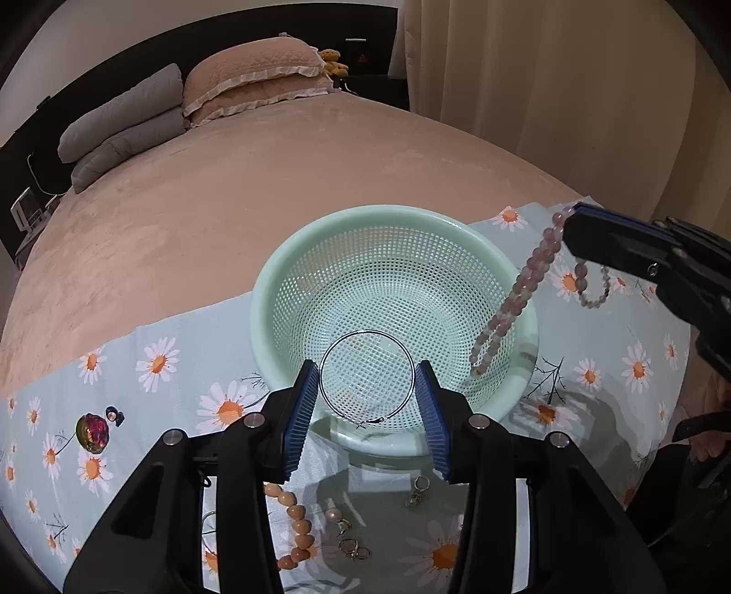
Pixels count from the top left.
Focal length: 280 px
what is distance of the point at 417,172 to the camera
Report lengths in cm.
~46.7 cm.

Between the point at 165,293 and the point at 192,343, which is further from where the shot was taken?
The point at 165,293.

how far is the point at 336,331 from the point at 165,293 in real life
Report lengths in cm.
~22.2 cm.

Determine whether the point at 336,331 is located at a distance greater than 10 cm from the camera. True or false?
True.

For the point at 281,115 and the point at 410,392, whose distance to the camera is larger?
The point at 281,115.

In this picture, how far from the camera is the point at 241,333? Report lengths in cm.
~25.6 cm.

